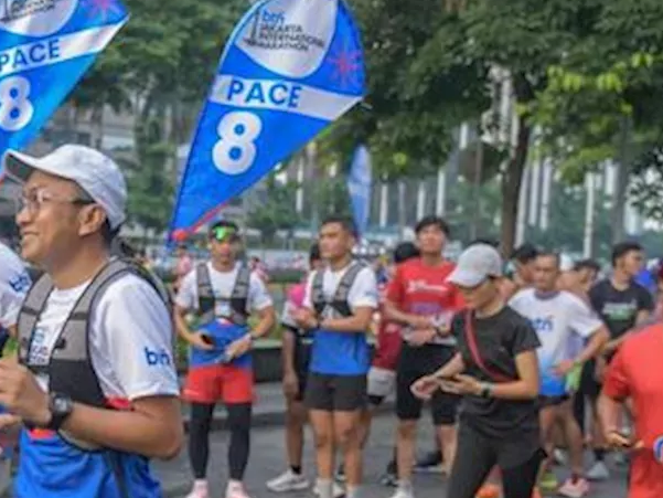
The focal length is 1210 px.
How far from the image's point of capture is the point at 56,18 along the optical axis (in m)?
8.09

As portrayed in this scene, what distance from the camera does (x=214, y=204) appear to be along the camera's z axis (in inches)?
288

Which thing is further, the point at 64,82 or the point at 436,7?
the point at 436,7

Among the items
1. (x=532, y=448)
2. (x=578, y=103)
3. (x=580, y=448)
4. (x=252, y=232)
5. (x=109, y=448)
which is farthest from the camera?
(x=252, y=232)

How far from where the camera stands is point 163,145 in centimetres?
5481

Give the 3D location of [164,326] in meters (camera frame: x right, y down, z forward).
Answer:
(-0.43, 0.20, 3.07)

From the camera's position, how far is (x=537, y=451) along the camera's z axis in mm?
5663

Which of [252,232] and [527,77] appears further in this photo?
[252,232]

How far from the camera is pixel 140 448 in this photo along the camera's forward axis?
2.90m

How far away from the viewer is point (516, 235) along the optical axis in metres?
16.2

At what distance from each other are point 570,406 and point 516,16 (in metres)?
4.85

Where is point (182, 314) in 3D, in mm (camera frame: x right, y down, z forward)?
(-1005, 439, 8092)

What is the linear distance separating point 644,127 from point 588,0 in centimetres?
195

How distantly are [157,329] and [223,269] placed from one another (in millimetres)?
4884

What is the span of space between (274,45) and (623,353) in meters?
3.65

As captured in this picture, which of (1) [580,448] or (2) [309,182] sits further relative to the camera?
(2) [309,182]

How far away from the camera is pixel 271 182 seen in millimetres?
54823

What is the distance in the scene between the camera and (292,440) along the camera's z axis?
28.2 ft

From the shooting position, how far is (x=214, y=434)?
10819 mm

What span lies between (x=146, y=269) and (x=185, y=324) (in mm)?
4909

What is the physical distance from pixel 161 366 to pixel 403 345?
585cm

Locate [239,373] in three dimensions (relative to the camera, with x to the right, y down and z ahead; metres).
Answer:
(-0.60, 0.81, 7.80)

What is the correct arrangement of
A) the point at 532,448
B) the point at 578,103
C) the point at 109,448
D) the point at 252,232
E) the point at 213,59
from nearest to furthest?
1. the point at 109,448
2. the point at 532,448
3. the point at 578,103
4. the point at 213,59
5. the point at 252,232
